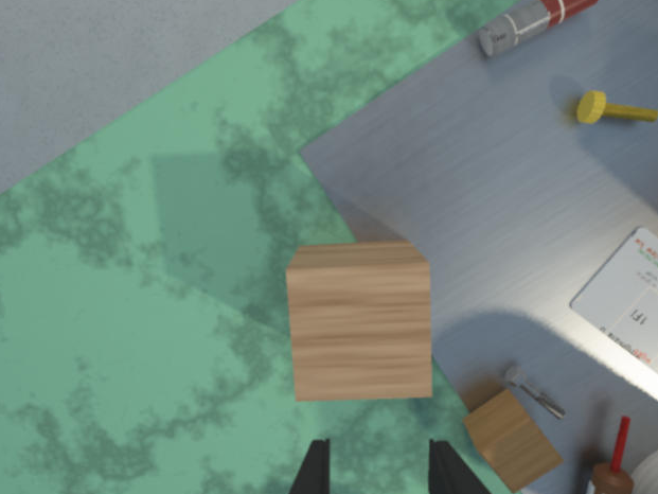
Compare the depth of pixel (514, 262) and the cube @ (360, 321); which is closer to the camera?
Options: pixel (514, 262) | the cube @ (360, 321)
the cube @ (360, 321)
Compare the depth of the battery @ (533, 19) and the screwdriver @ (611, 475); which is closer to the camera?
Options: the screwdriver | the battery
the battery
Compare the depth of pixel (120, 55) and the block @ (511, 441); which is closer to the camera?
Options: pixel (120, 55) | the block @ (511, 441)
the block @ (511, 441)
